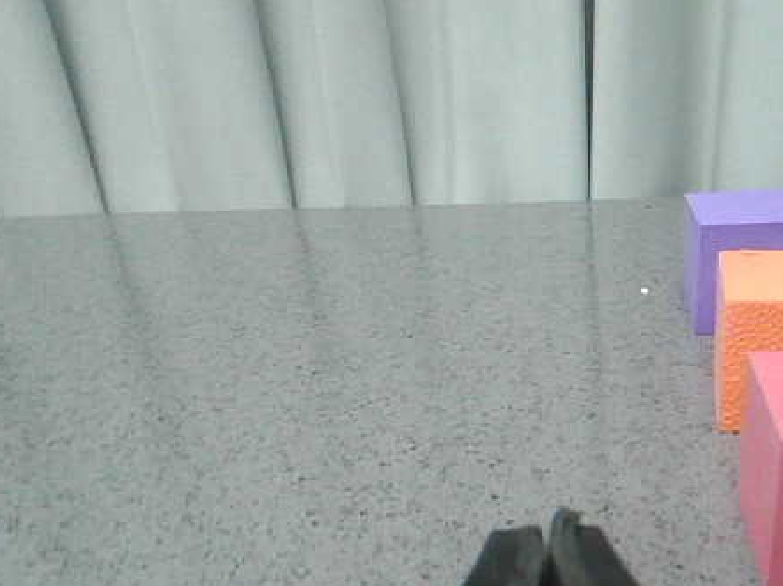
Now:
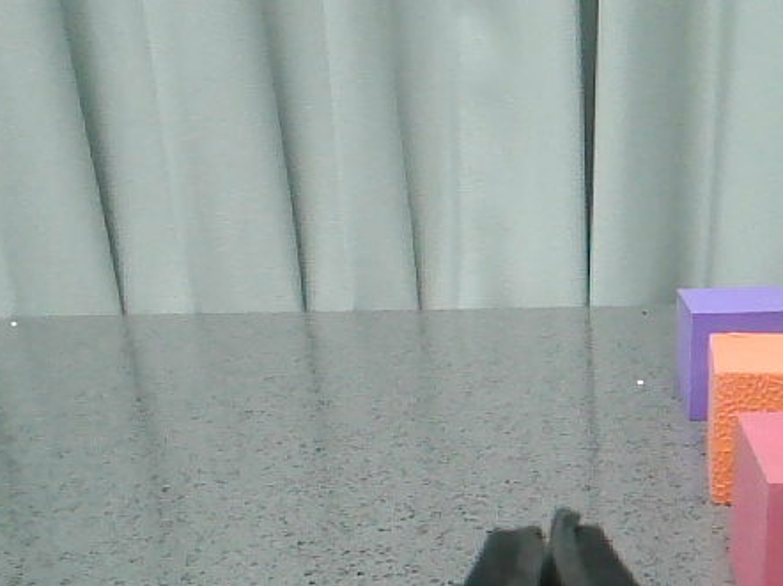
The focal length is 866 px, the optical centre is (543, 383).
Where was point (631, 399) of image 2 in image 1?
[635, 310]
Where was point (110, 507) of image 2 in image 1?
[106, 438]
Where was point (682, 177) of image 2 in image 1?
[690, 59]
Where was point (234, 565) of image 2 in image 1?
[235, 504]
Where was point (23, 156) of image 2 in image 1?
out of view
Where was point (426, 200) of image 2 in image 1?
[416, 88]
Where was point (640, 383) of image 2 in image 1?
[644, 291]
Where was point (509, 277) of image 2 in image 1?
[506, 170]
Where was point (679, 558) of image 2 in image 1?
[685, 493]
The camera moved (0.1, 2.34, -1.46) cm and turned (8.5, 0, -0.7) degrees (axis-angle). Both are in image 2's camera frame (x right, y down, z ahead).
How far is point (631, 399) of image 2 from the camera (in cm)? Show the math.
In image 1: (635, 310)
Lens distortion: small
Corrected for the turn = (635, 310) rotated by (-8.5, 0, 0.7) degrees = (635, 440)
Parallax in y = 440 − 399 = 41 px
Pixels from centre = 440 − 383 = 57 px
Depth = (focal length × move down − pixels from centre × move ahead) / parallax = (866 × 2.34 − 57 × (-1.46)) / 41 = (2026.44 − (-83.22)) / 41 = 2109.66 / 41 = 51.5 cm
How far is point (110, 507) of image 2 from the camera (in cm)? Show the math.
In image 1: (106, 438)
Lens distortion: small
Corrected for the turn = (106, 438) rotated by (-8.5, 0, 0.7) degrees = (96, 564)
Parallax in y = 564 − 507 = 57 px
Pixels from centre = 564 − 383 = 181 px
Depth = (focal length × move down − pixels from centre × move ahead) / parallax = (866 × 2.34 − 181 × (-1.46)) / 57 = (2026.44 − (-264.26)) / 57 = 2290.7 / 57 = 40.2 cm
